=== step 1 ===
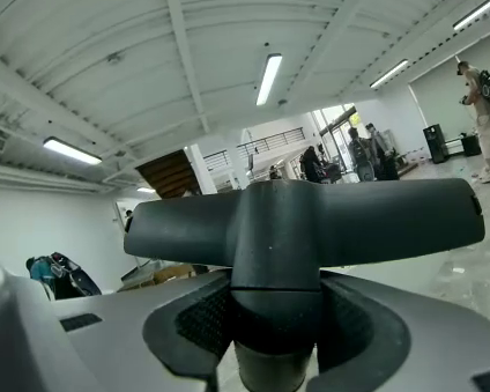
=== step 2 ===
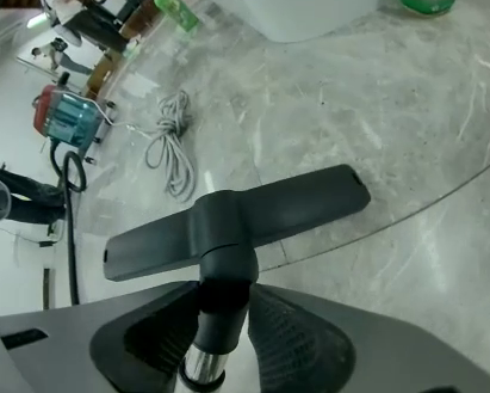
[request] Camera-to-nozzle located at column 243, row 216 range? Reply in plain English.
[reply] It's about 12 cm away.
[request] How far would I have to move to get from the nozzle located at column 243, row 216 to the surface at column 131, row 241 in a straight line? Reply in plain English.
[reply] 11 cm or so.
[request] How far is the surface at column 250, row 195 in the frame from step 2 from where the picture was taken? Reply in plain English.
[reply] Maybe 13 cm.
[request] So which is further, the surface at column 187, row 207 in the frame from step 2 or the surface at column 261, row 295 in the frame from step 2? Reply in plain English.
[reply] Looks like the surface at column 187, row 207 in the frame from step 2.
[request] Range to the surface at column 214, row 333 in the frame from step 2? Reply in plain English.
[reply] Approximately 11 cm.
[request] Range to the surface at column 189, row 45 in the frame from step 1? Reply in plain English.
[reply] Depth: 144 cm.
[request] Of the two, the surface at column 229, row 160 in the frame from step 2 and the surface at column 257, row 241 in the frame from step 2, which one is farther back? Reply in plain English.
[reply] Looks like the surface at column 229, row 160 in the frame from step 2.
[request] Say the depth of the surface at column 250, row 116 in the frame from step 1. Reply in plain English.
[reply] I'd estimate 377 cm.
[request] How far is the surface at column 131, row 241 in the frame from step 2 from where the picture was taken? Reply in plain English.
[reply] The camera is 14 cm from the surface at column 131, row 241 in the frame from step 2.
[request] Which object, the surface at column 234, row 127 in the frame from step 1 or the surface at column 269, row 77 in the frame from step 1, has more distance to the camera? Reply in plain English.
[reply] The surface at column 234, row 127 in the frame from step 1, I'd say.
